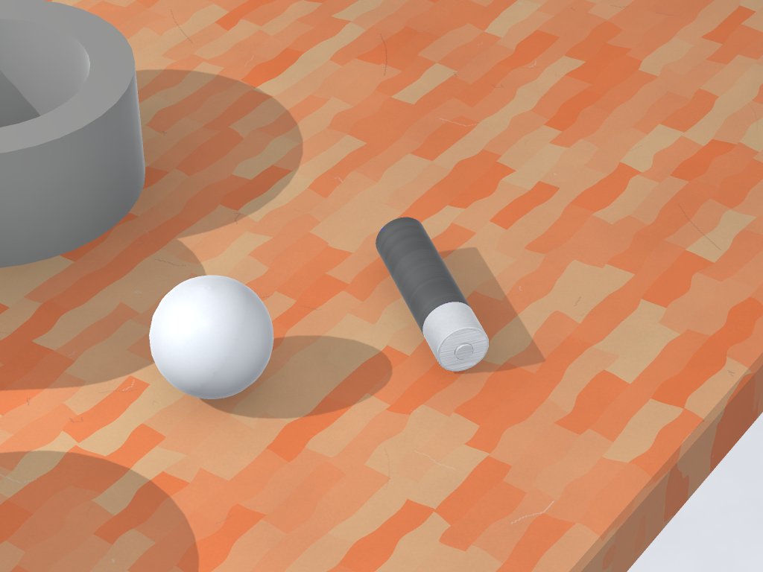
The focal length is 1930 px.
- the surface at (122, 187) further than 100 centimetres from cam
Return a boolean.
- False
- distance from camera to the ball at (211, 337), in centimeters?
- Approximately 60.1 centimetres.
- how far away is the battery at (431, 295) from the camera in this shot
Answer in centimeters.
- Approximately 64.2 centimetres.
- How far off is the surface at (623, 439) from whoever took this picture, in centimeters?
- Approximately 61.1 centimetres.
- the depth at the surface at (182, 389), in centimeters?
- Approximately 61.4 centimetres.
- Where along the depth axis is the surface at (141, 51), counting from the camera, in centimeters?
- Approximately 80.0 centimetres.
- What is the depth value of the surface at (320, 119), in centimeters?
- Approximately 75.8 centimetres.
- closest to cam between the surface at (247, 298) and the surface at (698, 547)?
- The surface at (247, 298).
